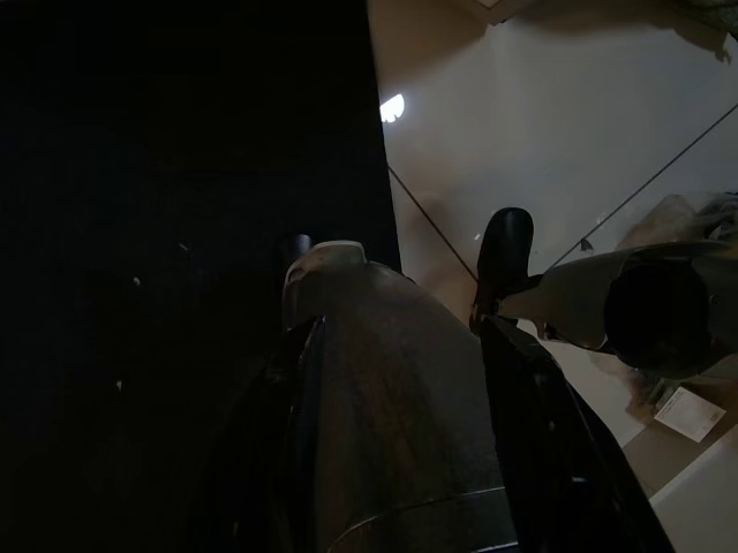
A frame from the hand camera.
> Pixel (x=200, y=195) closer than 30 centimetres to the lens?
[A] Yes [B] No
B
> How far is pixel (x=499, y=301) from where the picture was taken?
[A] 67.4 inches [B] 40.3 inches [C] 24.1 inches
C
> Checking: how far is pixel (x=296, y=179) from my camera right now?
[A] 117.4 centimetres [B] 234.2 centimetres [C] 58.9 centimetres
C
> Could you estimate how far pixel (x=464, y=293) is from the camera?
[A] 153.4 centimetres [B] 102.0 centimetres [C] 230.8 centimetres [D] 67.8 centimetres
D
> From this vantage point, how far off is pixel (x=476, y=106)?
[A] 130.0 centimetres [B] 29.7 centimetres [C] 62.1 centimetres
C
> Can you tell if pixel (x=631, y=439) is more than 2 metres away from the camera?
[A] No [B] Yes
A
